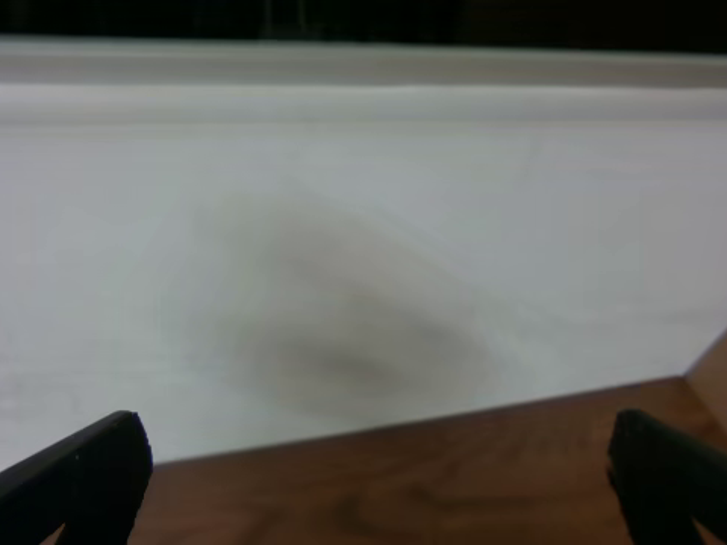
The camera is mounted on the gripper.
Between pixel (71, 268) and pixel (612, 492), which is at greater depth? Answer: Pixel (612, 492).
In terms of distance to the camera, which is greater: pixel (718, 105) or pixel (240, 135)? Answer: Pixel (718, 105).
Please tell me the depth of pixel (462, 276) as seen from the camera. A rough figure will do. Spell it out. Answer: Forty centimetres.
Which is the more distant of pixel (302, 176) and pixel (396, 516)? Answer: Pixel (396, 516).
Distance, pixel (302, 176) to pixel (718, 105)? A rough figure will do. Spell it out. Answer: Thirty centimetres.
